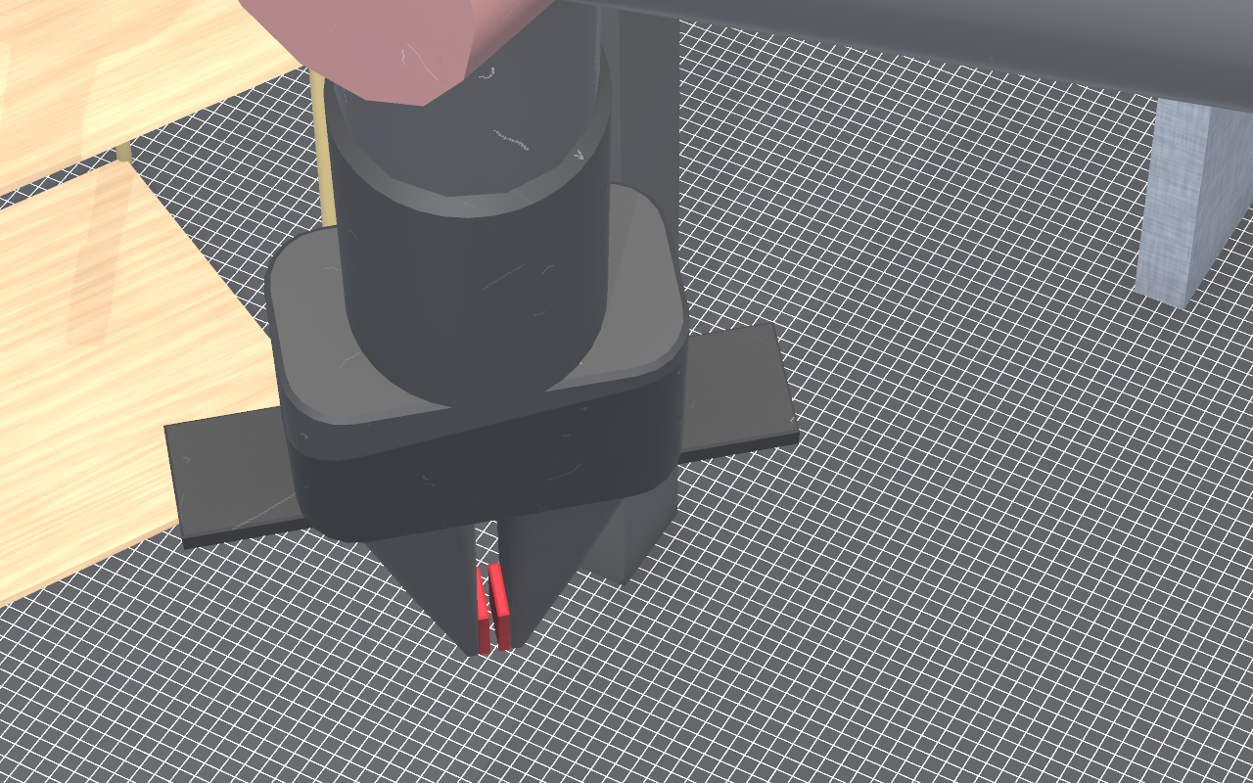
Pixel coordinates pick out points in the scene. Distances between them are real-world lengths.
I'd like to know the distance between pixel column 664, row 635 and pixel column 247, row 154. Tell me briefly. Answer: I get 0.46 m.
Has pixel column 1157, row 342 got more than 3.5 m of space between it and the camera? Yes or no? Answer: No
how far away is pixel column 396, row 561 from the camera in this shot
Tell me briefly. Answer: I'd say 0.77 m.
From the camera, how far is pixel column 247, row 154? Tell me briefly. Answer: The camera is 2.54 m from pixel column 247, row 154.
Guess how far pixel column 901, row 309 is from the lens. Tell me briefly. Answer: 2.45 m.
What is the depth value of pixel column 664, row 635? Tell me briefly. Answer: Approximately 2.29 m.
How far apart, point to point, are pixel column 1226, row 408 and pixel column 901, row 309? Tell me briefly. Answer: The distance is about 0.20 m.
